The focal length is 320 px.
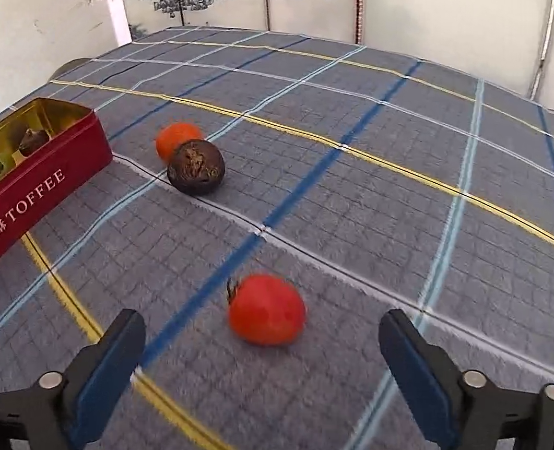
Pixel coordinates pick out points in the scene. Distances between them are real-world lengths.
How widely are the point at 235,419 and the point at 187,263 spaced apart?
3.62 inches

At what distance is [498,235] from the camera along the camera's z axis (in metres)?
0.183

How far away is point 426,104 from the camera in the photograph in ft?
1.038

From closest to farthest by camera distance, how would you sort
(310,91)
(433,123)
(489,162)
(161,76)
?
(489,162)
(433,123)
(310,91)
(161,76)

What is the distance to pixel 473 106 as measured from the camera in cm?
32.3

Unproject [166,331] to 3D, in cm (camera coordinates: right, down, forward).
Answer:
(-5.5, 5.4, 14.9)

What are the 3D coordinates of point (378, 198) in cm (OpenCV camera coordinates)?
(6.9, -1.8, 21.1)

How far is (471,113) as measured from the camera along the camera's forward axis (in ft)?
1.010

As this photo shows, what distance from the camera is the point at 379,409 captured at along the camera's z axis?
120mm

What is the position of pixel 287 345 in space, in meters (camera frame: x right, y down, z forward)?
(0.006, 0.056, 0.144)

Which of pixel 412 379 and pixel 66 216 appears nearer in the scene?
pixel 412 379

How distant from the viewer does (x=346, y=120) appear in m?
0.285

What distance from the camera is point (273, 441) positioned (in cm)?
11.2

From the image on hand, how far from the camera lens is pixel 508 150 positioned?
0.256 metres

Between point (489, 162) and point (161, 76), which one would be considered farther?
point (161, 76)

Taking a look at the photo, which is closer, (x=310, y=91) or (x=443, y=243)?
(x=443, y=243)

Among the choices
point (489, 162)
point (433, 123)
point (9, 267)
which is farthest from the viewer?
point (433, 123)

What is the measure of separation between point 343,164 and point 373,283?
0.106 m

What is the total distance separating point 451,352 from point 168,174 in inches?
8.10

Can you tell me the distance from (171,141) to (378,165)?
0.159 metres

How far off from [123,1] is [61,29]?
384 mm

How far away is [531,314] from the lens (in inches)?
5.54

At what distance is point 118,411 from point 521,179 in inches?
13.24
